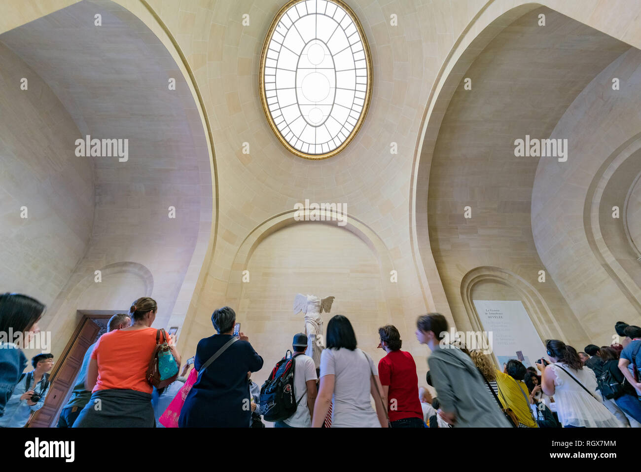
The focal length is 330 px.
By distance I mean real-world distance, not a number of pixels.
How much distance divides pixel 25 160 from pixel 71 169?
1.13m

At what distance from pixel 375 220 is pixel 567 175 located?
208 inches

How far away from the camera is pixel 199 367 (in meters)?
2.67

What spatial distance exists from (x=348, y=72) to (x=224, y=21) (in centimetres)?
406

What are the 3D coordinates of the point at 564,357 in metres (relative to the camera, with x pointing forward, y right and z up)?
(3.16, 2.32, -1.16)

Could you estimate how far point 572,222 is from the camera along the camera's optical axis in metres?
8.90

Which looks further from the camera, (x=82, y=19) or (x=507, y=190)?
(x=507, y=190)

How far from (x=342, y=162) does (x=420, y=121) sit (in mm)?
2961

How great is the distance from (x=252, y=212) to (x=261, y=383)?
4.86 metres

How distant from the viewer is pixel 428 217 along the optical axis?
9.89 meters

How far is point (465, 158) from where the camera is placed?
9.37 metres

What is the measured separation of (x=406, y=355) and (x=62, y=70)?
29.2ft

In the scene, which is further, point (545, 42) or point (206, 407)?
point (545, 42)

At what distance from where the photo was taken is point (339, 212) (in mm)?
10641

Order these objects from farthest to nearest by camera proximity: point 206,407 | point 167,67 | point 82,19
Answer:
point 167,67, point 82,19, point 206,407

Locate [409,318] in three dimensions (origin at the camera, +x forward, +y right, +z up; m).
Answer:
(8.74, 2.36, -2.18)

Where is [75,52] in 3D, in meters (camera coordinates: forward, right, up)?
(6.76, -5.00, 3.74)

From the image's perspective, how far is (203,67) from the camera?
320 inches

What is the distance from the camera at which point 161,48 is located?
6.70m

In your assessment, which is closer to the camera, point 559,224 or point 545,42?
point 545,42

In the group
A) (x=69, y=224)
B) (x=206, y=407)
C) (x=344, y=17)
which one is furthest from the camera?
(x=344, y=17)

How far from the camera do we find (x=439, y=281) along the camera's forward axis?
8.66 metres

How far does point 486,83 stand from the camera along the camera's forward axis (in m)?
7.86
